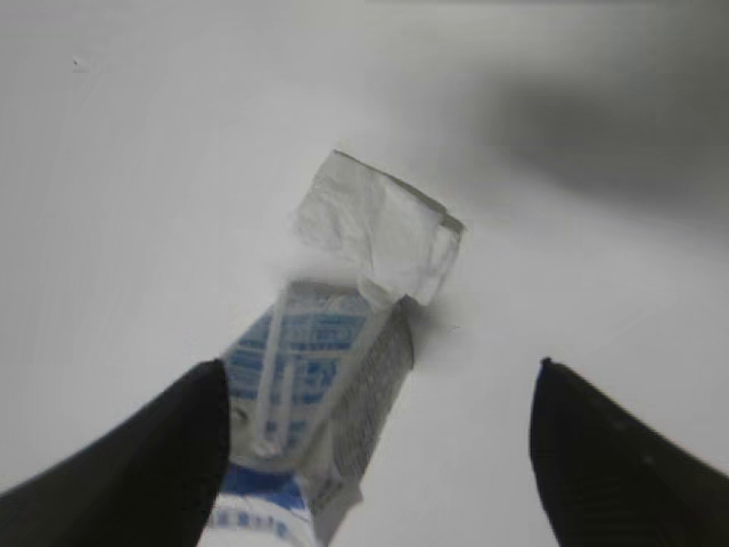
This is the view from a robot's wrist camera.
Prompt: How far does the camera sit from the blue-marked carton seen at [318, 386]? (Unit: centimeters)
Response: Its depth is about 20.5 cm.

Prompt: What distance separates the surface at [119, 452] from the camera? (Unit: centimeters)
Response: Looks like 8.3 cm.

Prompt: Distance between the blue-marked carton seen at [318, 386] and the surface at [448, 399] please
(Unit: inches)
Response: Looks like 3.5 in.

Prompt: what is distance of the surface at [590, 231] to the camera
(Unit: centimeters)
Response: About 21.5 cm from the camera.

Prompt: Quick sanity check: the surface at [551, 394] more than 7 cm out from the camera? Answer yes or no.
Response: Yes.

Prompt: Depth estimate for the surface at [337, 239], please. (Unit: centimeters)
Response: Maybe 23.8 cm.

